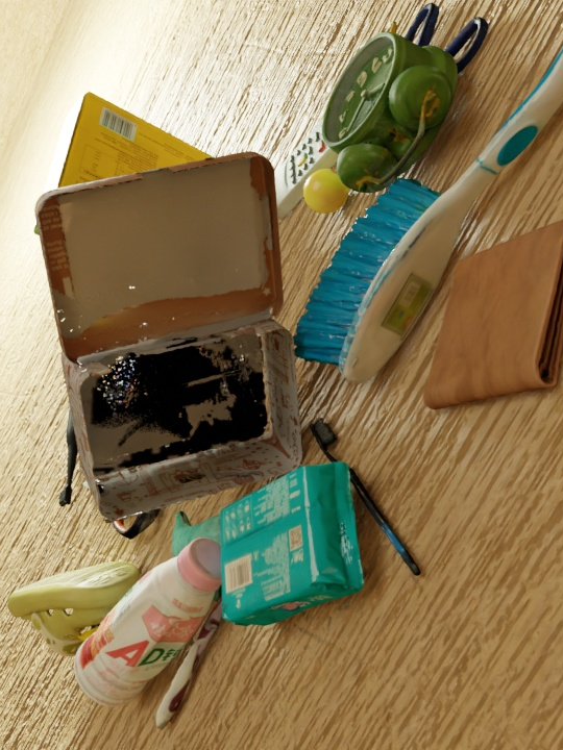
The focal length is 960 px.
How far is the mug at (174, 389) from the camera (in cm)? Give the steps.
Edges: (182, 340), (182, 453)
Real size ≈ 11.3 cm
Size in the image = 453 − 340 = 113 px
Distance = focal length × real size ÷ size in the image = 960 × 11.3 ÷ 113 = 96.0 cm
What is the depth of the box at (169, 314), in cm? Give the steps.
Edges: (152, 169), (201, 496)
Real size ≈ 25.6 cm
Size in the image = √((201 − 152)² + (496 − 169)²) = 331 px
Distance = focal length × real size ÷ size in the image = 960 × 25.6 ÷ 331 = 74.2 cm
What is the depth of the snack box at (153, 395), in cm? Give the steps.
Edges: (135, 351), (135, 467)
Real size ≈ 12.4 cm
Size in the image = 467 − 351 = 116 px
Distance = focal length × real size ÷ size in the image = 960 × 12.4 ÷ 116 = 102.6 cm
